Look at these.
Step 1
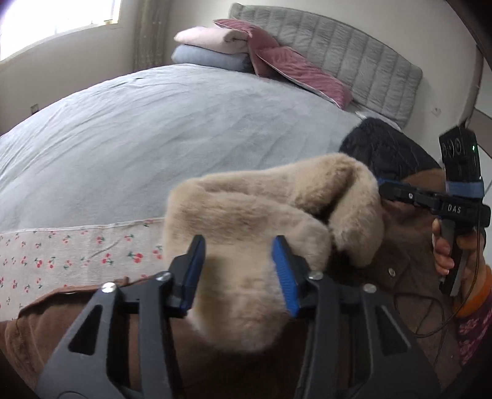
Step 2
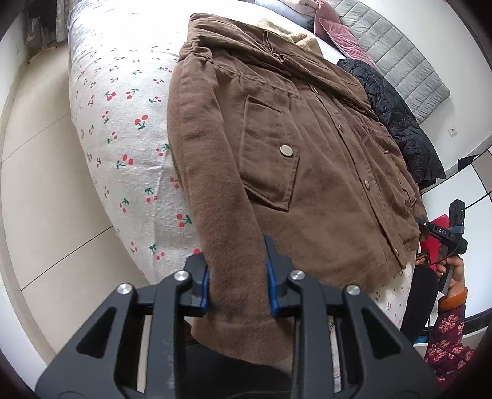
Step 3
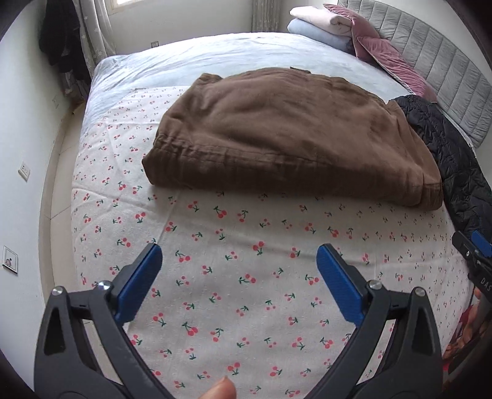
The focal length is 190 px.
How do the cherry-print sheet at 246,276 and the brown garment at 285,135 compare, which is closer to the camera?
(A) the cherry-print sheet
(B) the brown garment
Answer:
A
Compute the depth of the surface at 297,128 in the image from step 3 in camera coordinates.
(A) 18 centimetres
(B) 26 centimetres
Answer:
B
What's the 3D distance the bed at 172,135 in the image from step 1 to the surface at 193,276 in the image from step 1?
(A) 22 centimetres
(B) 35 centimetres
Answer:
B
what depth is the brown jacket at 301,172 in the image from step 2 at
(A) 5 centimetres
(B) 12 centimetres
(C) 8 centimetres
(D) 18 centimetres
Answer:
D
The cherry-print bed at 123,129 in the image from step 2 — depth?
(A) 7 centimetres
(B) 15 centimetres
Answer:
B
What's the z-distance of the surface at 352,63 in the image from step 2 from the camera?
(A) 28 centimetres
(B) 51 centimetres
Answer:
B
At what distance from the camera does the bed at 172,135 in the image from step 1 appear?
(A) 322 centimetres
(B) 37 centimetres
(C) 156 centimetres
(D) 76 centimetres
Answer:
B
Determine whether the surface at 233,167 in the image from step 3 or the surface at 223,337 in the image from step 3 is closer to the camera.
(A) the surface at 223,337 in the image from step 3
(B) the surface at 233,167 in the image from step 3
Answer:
A
